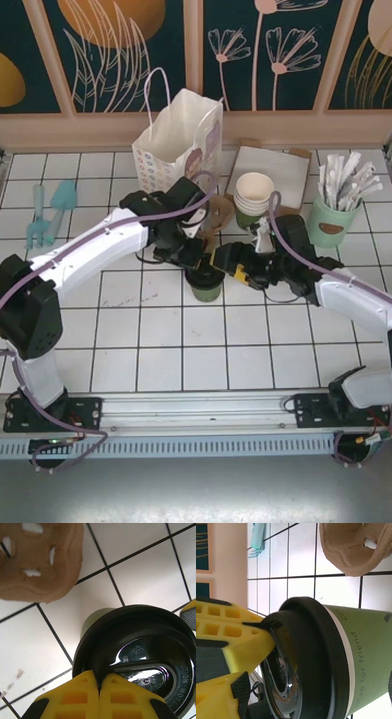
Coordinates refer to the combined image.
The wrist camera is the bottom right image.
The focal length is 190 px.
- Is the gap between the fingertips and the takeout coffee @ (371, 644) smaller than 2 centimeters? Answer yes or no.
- no
